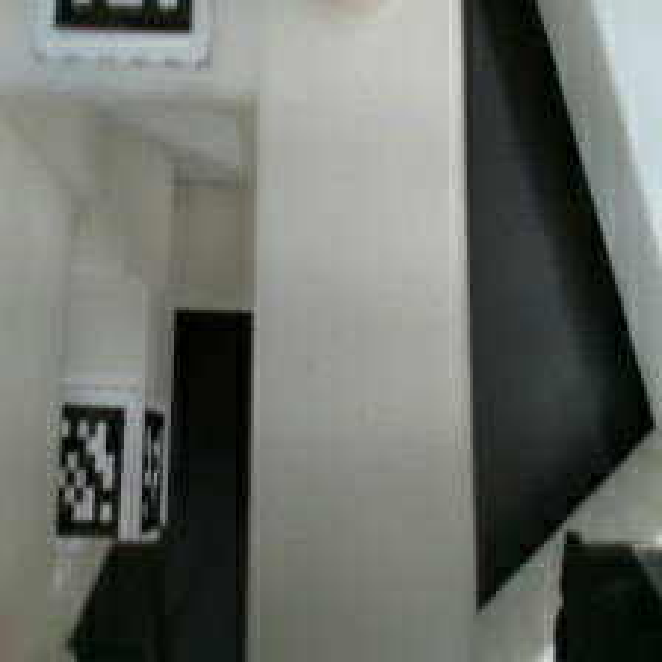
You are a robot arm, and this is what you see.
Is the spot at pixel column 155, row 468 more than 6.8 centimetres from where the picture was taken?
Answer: Yes.
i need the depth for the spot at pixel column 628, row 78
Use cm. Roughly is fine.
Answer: The spot at pixel column 628, row 78 sits about 14 centimetres away.
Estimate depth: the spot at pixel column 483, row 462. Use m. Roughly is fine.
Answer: Estimated at 0.19 metres.
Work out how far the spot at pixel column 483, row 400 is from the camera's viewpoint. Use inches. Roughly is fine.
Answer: It's about 7 inches away.
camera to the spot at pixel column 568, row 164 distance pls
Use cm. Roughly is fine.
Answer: Looks like 18 centimetres.
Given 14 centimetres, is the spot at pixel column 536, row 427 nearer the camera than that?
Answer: No.
